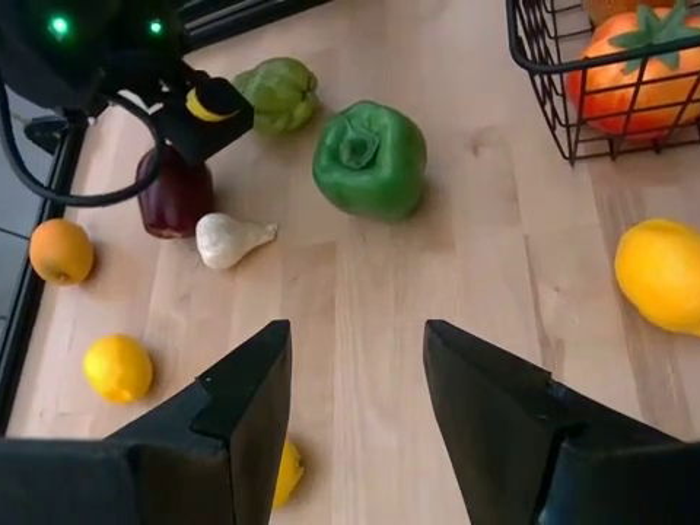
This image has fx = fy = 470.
I'm wondering whether the garlic bulb is less wide than 0.7 in. (yes/no)

no

Give me the range from the camera to the garlic bulb. Round it.

15 in

